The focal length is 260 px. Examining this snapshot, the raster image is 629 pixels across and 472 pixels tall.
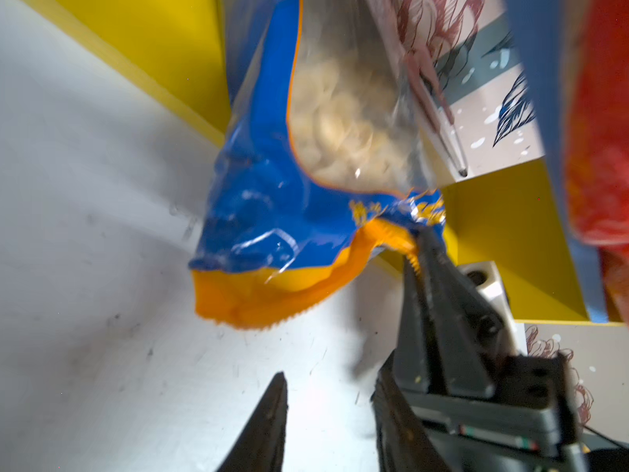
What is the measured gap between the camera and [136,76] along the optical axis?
120mm

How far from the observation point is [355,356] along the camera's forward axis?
0.650ft

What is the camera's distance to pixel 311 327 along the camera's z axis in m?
0.173

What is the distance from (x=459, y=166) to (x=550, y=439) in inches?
17.34

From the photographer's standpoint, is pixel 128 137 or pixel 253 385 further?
pixel 253 385

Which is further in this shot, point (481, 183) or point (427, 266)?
point (481, 183)

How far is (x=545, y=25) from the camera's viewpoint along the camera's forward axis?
0.064 meters

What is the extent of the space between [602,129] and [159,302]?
159 millimetres

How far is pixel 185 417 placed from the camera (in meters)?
0.119

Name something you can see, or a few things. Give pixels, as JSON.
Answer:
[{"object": "bag", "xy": [281, 196]}]

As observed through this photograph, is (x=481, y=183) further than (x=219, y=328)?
Yes

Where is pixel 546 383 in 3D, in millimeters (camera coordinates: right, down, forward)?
(105, 63, 115)

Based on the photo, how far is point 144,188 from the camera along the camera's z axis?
12.0cm

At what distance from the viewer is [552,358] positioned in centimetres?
12.9

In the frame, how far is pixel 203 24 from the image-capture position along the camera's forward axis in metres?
0.140

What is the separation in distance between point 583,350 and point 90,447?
3.011 feet

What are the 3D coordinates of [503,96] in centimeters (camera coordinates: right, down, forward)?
(33.1, -22.8, 43.9)
